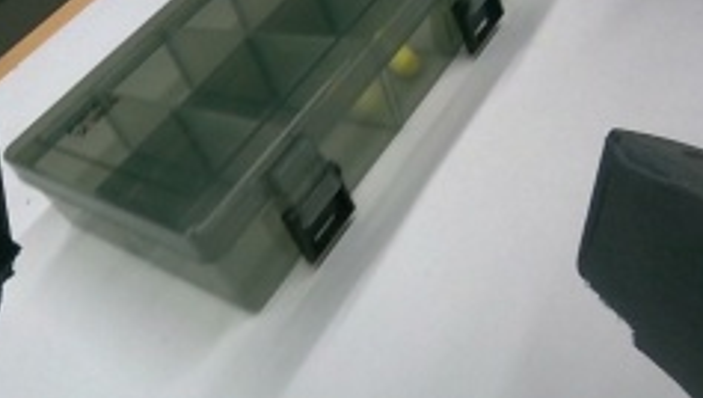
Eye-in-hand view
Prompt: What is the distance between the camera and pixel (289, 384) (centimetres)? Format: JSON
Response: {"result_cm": 19.5}

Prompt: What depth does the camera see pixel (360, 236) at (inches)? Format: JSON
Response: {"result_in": 9.0}

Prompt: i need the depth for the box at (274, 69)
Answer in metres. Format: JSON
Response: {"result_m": 0.272}

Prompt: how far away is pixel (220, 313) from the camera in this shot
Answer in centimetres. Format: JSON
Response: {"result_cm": 22.3}

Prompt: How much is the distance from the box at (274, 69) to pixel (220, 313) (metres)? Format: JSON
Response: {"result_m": 0.108}

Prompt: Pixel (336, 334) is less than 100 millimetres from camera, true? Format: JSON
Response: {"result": false}

